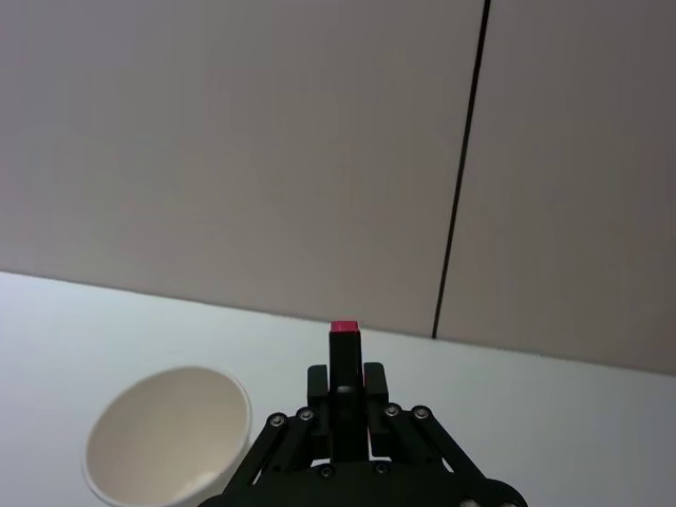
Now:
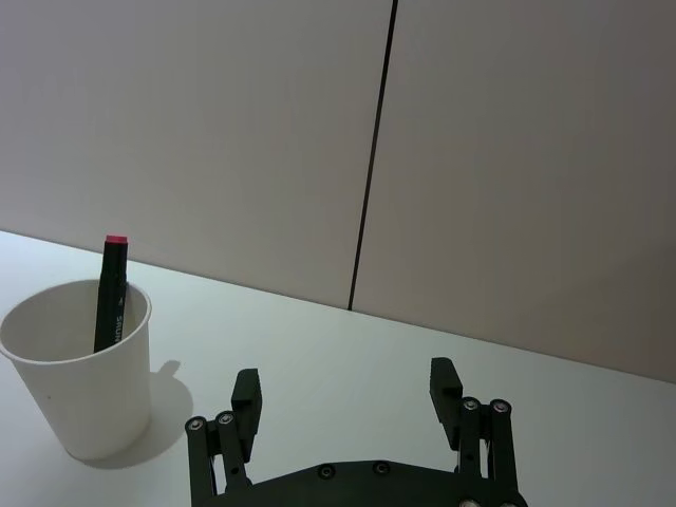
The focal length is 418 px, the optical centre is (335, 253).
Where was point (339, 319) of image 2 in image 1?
[422, 348]
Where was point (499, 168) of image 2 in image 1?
[625, 174]
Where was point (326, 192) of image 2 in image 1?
[405, 216]
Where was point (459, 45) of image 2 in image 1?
[580, 28]
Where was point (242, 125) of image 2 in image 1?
[301, 148]
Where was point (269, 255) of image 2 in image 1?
[339, 286]
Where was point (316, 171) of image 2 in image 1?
[392, 193]
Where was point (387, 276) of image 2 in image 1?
[478, 301]
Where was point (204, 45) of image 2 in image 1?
[250, 62]
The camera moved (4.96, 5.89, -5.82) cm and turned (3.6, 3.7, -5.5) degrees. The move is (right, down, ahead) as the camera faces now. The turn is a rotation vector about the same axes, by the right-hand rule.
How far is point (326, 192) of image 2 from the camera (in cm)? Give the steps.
Same point in image 1: (405, 216)
Lens distortion: small
Corrected for the turn = (405, 216) rotated by (-3.6, -3.7, 5.5) degrees = (379, 248)
Disparity in y = 248 - 192 = 56 px
Pixels from centre = 248 - 253 = -5 px
Depth = (focal length × move down - pixels from centre × move ahead) / disparity = (418 × 5.89 - (-5) × (-5.82)) / 56 = (2462.02 - 29.1) / 56 = 2432.92 / 56 = 43.4 cm
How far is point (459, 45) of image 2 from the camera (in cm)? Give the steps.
Same point in image 1: (580, 28)
Lens distortion: small
Corrected for the turn = (580, 28) rotated by (-3.6, -3.7, 5.5) degrees = (556, 89)
Disparity in x = 556 - 459 = 97 px
Pixels from centre = 556 - 335 = 221 px
Depth = (focal length × move right - pixels from centre × move ahead) / disparity = (418 × 4.96 - 221 × (-5.82)) / 97 = (2073.28 - (-1286.22)) / 97 = 3359.5 / 97 = 34.6 cm
